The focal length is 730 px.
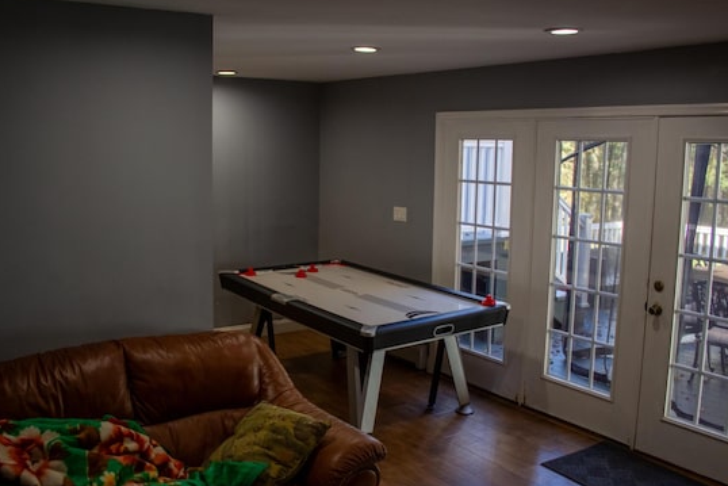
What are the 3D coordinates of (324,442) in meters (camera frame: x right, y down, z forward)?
(-0.15, 0.77, 2.83)

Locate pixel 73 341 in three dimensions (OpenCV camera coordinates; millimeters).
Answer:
(-1237, 421, 3085)

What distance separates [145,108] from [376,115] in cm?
294

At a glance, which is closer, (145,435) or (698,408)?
(145,435)

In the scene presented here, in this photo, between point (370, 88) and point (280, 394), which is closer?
point (280, 394)

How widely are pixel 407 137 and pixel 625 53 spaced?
6.09 feet

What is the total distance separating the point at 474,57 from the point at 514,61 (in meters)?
0.35

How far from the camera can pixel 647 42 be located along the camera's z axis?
369cm

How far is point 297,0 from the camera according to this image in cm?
259

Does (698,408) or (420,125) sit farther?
(420,125)

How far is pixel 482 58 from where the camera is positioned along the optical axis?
4.45 meters

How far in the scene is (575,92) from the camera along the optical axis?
4.36 m

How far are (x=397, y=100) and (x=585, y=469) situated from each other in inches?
118

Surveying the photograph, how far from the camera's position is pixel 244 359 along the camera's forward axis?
323 cm

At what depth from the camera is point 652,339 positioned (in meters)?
4.06

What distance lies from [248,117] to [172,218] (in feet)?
9.86

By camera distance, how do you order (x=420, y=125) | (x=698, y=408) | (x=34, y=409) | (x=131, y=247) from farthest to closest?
(x=420, y=125) → (x=698, y=408) → (x=131, y=247) → (x=34, y=409)

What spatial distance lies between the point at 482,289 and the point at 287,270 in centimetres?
145

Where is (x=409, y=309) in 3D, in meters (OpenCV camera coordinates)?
(0.27, 0.40, 4.38)

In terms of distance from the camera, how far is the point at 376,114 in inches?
230

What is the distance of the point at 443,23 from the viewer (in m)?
3.05

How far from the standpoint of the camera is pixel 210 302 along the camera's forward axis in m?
3.41

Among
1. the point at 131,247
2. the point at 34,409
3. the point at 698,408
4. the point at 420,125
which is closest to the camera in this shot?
the point at 34,409
